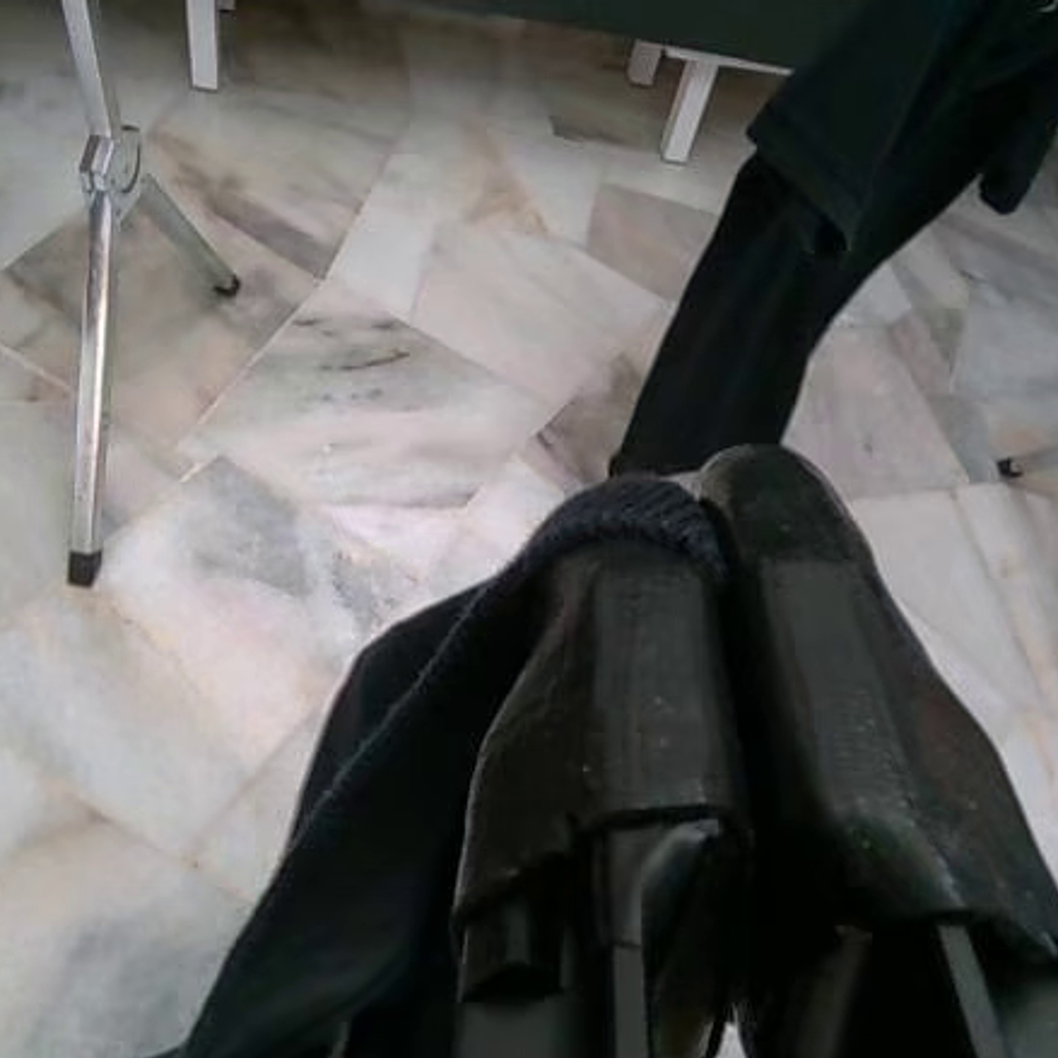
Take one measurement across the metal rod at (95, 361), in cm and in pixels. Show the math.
Physical size ≈ 33.9 cm
Endpoints: (82, 584), (105, 192)
Size in pixels = √((105 - 82)² + (584 - 192)²) = 393 px
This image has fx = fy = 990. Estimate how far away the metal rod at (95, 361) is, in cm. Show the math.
Distance from the camera = focal length · physical size / size in pixels = 990 · 33.9 / 393 = 85.4 cm
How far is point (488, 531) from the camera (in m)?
1.033
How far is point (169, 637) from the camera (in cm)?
88.1
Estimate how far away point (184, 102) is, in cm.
135.6
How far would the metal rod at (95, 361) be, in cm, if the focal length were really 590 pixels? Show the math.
Distance from the camera = focal length · physical size / size in pixels = 590 · 33.9 / 393 = 50.9 cm
